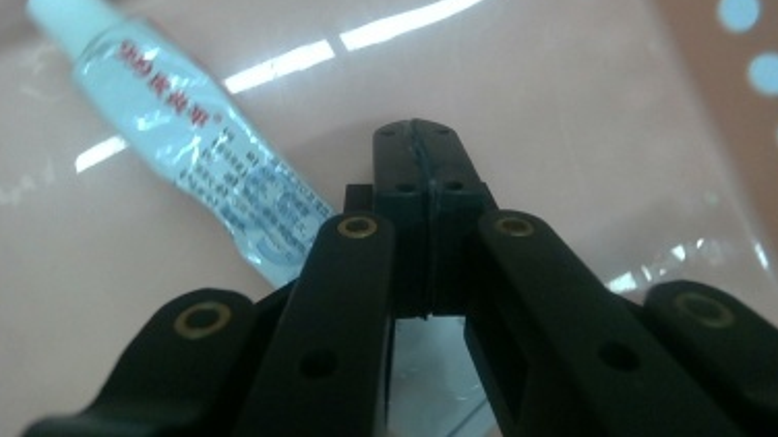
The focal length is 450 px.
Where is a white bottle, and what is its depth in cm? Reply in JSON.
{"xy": [160, 100], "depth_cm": 10.0}
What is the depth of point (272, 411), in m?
0.044
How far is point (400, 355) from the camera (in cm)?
10.9
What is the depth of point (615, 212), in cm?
11.2
